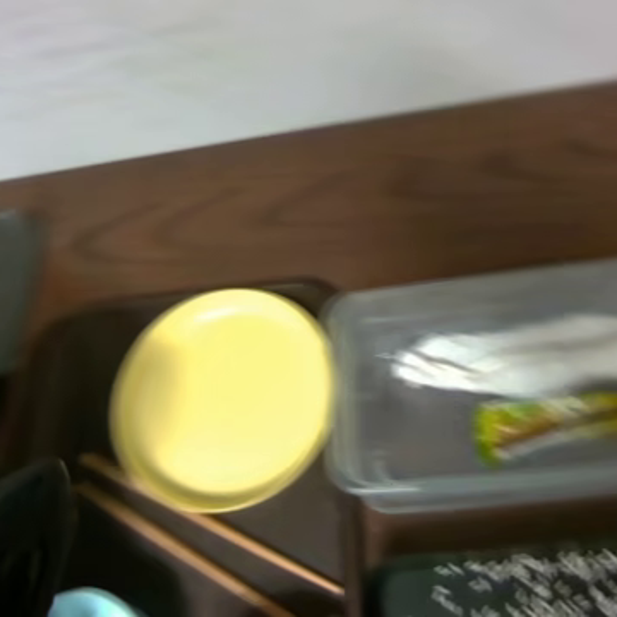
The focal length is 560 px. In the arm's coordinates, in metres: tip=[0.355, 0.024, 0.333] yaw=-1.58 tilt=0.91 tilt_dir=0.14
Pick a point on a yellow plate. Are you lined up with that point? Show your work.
Yellow plate: at (225, 398)
Going straight down, the gripper lands at: (428, 570)
Error right in the image ≈ -0.162 m
Error up in the image ≈ 0.132 m
Image right, in the arm's axes = (cos(yaw), sin(yaw)) = (cos(-1.58), sin(-1.58)) = (-0.009, -1.000)
Image up, in the arm's axes = (-sin(yaw), cos(yaw)) = (1.000, -0.009)
Move = error right × image right + error up × image up = -0.162 × (-0.009, -1.000) + 0.132 × (1.000, -0.009) = (0.133, 0.161) m
Goal = tip + move = (0.355, 0.024) + (0.133, 0.161) = (0.488, 0.185) m
Distance to move = √(0.133² + 0.161²) = 0.209 m
Lined up (within 0.02 m)? 0.209 ≥ 0.02, so no
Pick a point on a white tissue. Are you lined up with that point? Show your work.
White tissue: at (533, 357)
Going straight down, the gripper lands at: (428, 570)
Error right in the image ≈ 0.089 m
Error up in the image ≈ 0.145 m
Image right, in the arm's axes = (cos(yaw), sin(yaw)) = (cos(-1.58), sin(-1.58)) = (-0.009, -1.000)
Image up, in the arm's axes = (-sin(yaw), cos(yaw)) = (1.000, -0.009)
Move = error right × image right + error up × image up = 0.089 × (-0.009, -1.000) + 0.145 × (1.000, -0.009) = (0.144, -0.090) m
Goal = tip + move = (0.355, 0.024) + (0.144, -0.090) = (0.499, -0.066) m
Distance to move = √(0.144² + (-0.090)²) = 0.170 m
Lined up (within 0.02 m)? 0.170 ≥ 0.02, so no
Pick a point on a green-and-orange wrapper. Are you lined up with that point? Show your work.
Green-and-orange wrapper: at (569, 420)
Going straight down, the gripper lands at: (428, 570)
Error right in the image ≈ 0.107 m
Error up in the image ≈ 0.097 m
Image right, in the arm's axes = (cos(yaw), sin(yaw)) = (cos(-1.58), sin(-1.58)) = (-0.009, -1.000)
Image up, in the arm's axes = (-sin(yaw), cos(yaw)) = (1.000, -0.009)
Move = error right × image right + error up × image up = 0.107 × (-0.009, -1.000) + 0.097 × (1.000, -0.009) = (0.096, -0.108) m
Goal = tip + move = (0.355, 0.024) + (0.096, -0.108) = (0.451, -0.084) m
Distance to move = √(0.096² + (-0.108)²) = 0.144 m
Lined up (within 0.02 m)? 0.144 ≥ 0.02, so no
